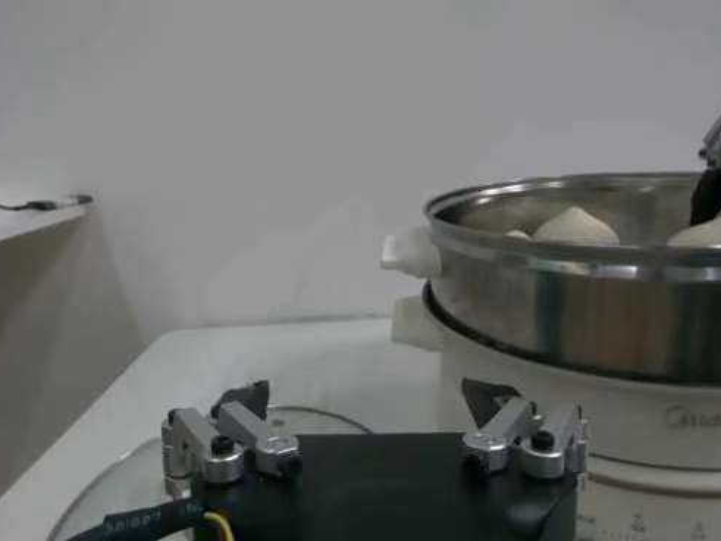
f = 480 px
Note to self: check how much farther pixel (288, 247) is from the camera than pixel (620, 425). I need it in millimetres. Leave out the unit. 450
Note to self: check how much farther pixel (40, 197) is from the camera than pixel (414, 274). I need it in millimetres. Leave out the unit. 350
